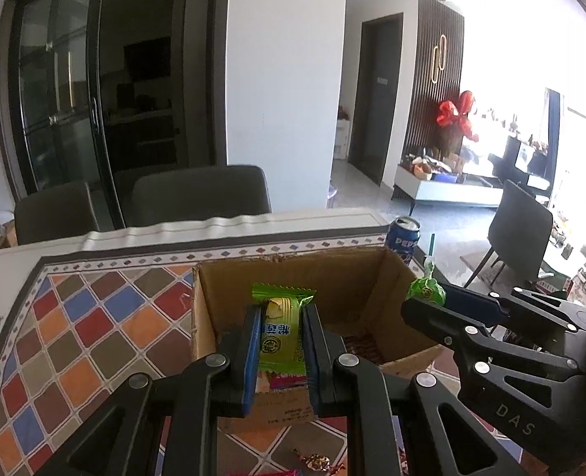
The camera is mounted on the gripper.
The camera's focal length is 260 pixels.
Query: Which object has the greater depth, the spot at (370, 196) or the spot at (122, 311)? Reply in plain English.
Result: When the spot at (370, 196) and the spot at (122, 311) are compared by camera distance, the farther is the spot at (370, 196).
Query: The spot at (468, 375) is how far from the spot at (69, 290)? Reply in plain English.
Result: Measured in 3D, the distance from the spot at (69, 290) to the spot at (468, 375) is 60.9 cm.
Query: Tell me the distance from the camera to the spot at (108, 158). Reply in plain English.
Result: In this image, the depth of the spot at (108, 158) is roughly 114.8 cm.
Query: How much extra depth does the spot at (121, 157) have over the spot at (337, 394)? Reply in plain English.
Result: Depth-wise, the spot at (121, 157) exceeds the spot at (337, 394) by 260.7 cm.
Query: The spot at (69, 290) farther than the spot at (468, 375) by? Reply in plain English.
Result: From the camera, the spot at (69, 290) is more distant than the spot at (468, 375) by 29.7 cm.
